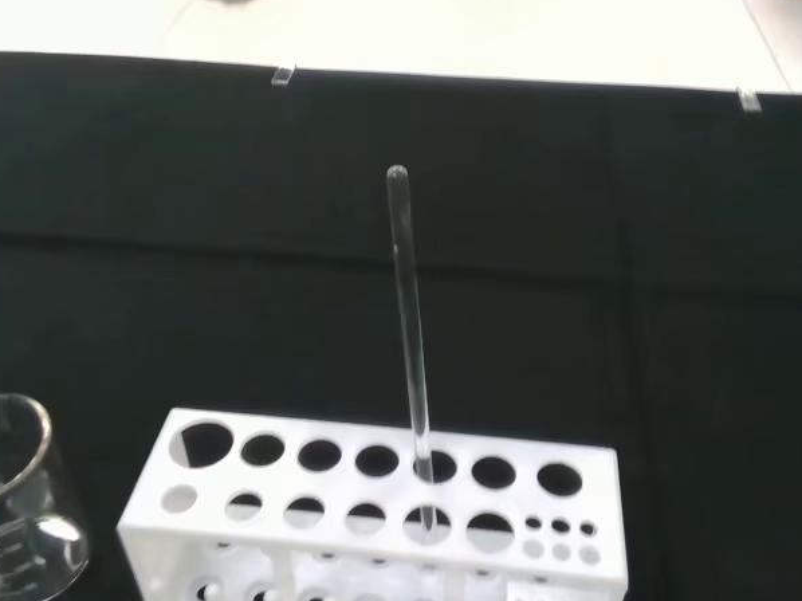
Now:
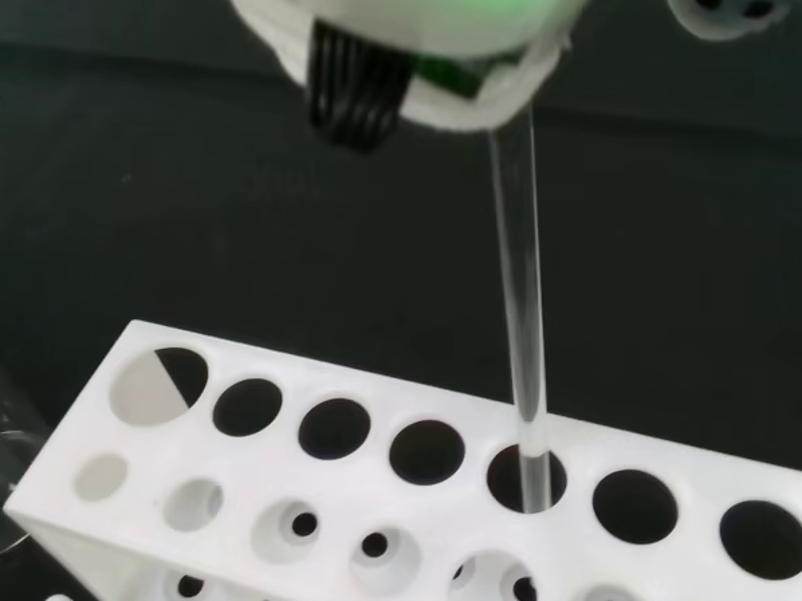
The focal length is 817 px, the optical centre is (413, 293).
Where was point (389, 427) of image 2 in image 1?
[352, 451]
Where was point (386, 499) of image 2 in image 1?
[359, 488]
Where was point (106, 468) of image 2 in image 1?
[180, 495]
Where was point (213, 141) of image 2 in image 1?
[155, 295]
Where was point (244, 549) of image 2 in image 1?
[282, 524]
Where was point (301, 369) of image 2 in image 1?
[291, 426]
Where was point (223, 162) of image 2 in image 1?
[166, 310]
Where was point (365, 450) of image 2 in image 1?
[341, 464]
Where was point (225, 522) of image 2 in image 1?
[266, 512]
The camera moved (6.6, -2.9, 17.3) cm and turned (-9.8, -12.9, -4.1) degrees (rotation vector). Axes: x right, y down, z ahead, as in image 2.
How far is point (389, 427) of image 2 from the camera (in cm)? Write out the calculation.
Same point in image 1: (352, 451)
Lens distortion: small
Corrected for the turn = (352, 451) rotated by (9.8, 12.9, 4.1) degrees = (531, 311)
Parallax in x = 531 - 389 = 142 px
Pixels from centre = 531 - 413 = 118 px
Depth = (focal length · move right - pixels from centre · move ahead) / parallax = (817 · 6.6 - 118 · 17.3) / 142 = (5392.2 - 2041.4) / 142 = 3350.8 / 142 = 23.6 cm
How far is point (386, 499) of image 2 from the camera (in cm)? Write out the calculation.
Same point in image 1: (359, 488)
Lens distortion: small
Corrected for the turn = (359, 488) rotated by (9.8, 12.9, 4.1) degrees = (535, 348)
Parallax in y = 348 - 499 = -151 px
Pixels from centre = 348 - 293 = 55 px
Depth = (focal length · move down - pixels from centre · move ahead) / parallax = (817 · (-2.9) - 55 · 17.3) / (-151) = (-2369.3 - 951.5) / (-151) = -3320.8 / (-151) = 22.0 cm
